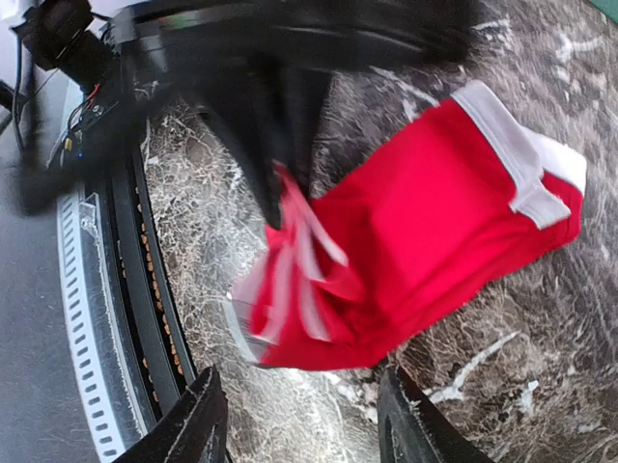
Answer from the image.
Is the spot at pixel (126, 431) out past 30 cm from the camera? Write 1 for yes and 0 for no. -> 0
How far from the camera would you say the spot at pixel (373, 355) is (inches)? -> The spot at pixel (373, 355) sits about 6 in away.
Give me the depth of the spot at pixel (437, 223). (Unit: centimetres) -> Depth: 14 cm.
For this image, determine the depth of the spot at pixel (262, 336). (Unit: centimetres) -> Roughly 12 cm.
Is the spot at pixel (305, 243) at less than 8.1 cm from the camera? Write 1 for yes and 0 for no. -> 0
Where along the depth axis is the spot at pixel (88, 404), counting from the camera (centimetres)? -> It's roughly 21 cm from the lens.
